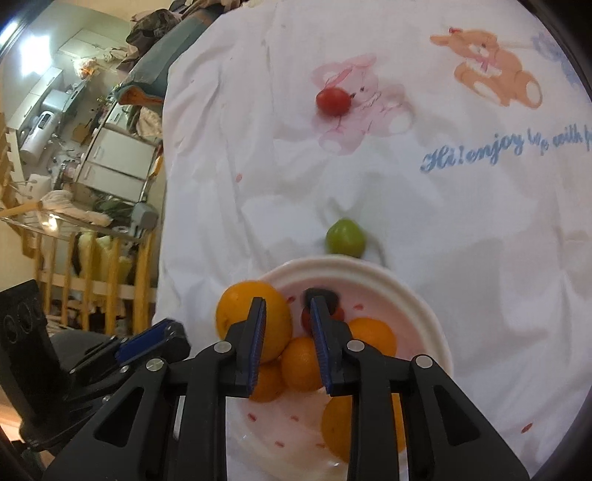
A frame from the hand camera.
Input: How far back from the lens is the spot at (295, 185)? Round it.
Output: Roughly 22 cm from the viewpoint.
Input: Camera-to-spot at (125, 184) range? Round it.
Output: 191 cm from the camera.
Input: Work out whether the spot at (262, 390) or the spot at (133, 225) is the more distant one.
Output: The spot at (133, 225), it's more distant.
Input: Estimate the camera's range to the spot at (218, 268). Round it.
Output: Depth: 24 cm.
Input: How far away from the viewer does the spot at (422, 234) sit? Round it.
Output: Around 14 cm.
